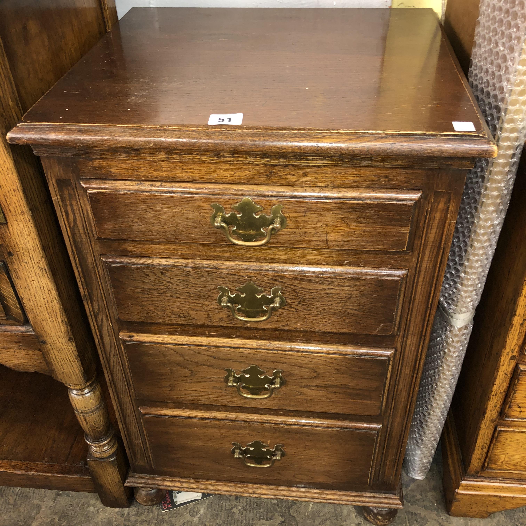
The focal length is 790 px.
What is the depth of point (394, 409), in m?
1.066
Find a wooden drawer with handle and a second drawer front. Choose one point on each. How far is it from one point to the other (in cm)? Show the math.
Wooden drawer with handle: at (253, 215), depth ≈ 89.0 cm
Second drawer front: at (295, 283), depth ≈ 95.1 cm
Offset across the image ≈ 9.3 cm
Depth offset = 95.1 − 89.0 = 6.1 cm
Distance = √(offset across the image² + depth offset²) = √(9.3² + 6.1²) = 11.1 cm
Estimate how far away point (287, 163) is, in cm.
86.0
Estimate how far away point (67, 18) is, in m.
1.027
